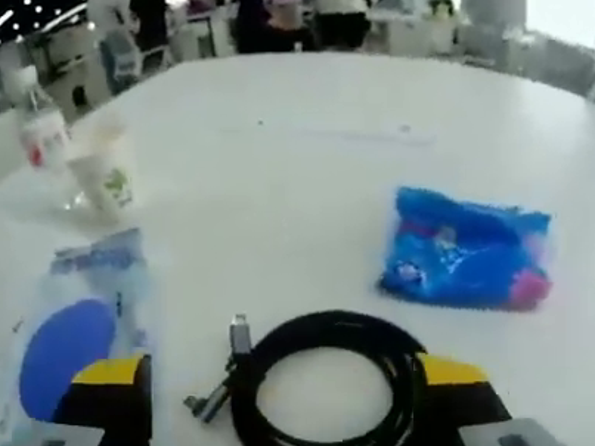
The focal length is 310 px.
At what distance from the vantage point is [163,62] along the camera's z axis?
8.204 feet

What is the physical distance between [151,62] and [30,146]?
2854 mm

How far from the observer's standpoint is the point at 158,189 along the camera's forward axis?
312 mm

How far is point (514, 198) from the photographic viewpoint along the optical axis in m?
0.27

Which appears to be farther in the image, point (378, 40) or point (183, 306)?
point (378, 40)

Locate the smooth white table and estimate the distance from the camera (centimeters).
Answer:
(301, 155), 34.3 centimeters

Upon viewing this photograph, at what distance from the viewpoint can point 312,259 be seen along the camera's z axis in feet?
0.74

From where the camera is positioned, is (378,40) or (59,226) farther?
(378,40)

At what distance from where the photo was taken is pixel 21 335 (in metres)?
0.16

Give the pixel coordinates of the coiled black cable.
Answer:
(324, 392)

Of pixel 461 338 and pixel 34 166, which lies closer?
pixel 461 338

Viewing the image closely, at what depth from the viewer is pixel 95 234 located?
261 mm

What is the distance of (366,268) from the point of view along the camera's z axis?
21.6 centimetres

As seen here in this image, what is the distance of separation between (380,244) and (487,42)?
108.42 inches

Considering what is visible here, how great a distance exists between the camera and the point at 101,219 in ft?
0.91

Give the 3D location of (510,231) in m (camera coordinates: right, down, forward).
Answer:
(0.156, 0.006, 0.191)

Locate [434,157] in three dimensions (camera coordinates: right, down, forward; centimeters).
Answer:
(15.8, -7.5, 33.0)

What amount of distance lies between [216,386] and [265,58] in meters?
0.89

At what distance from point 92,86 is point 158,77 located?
3966 mm
